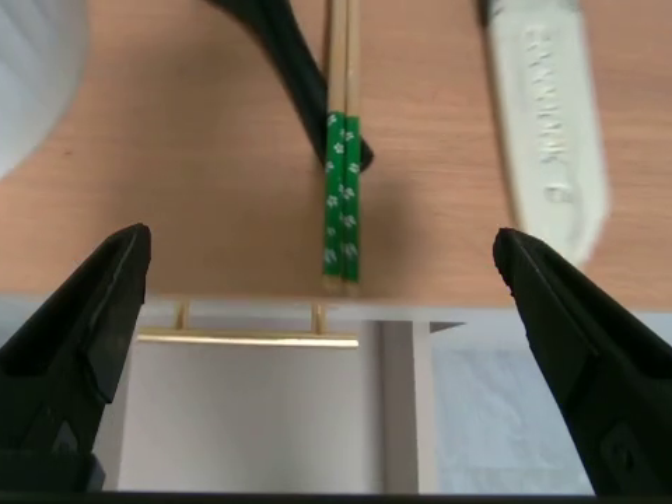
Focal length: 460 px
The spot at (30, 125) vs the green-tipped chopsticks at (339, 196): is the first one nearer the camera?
yes

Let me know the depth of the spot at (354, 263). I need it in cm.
approx. 22.3 cm

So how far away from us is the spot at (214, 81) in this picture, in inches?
approx. 9.5 in

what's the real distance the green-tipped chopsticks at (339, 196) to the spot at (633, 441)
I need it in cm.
approx. 16.4 cm

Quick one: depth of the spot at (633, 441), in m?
approx. 0.082 m

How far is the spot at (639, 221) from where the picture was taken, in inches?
approx. 10.4 in

